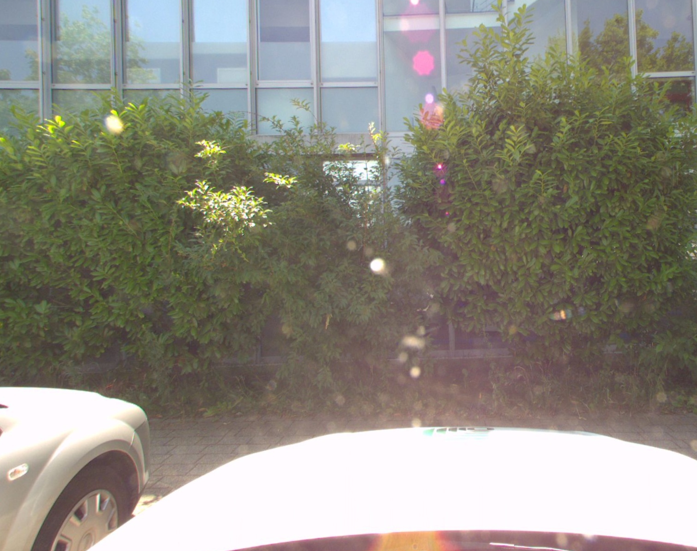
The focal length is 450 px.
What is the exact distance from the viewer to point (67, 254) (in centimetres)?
494

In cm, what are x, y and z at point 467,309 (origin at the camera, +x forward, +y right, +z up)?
(446, 123, -35)

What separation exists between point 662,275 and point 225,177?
435cm

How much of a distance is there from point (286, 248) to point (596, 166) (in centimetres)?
291

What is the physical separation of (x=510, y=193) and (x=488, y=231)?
42cm

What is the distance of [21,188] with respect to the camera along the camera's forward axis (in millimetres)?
4915

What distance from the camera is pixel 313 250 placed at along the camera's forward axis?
14.2 ft

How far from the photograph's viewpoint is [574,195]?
12.3 ft

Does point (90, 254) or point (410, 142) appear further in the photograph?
point (90, 254)

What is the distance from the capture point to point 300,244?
430 cm

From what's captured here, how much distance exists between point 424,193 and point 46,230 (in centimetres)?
355

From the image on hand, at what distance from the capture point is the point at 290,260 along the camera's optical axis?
13.8 feet

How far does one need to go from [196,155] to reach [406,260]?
243 centimetres

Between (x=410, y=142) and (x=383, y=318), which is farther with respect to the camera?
(x=410, y=142)

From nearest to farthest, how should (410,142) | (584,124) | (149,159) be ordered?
(584,124), (410,142), (149,159)

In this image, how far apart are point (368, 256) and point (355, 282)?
376 millimetres

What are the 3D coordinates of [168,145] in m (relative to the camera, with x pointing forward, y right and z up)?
(4.82, -1.66, 1.25)

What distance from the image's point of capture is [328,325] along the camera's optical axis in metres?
4.21

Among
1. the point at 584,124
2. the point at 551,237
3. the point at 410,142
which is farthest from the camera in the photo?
the point at 410,142

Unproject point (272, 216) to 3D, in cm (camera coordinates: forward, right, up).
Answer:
(417, -61, 51)

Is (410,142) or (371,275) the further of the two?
(410,142)

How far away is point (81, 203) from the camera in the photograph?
4.88m

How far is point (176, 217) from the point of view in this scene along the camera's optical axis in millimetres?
4575
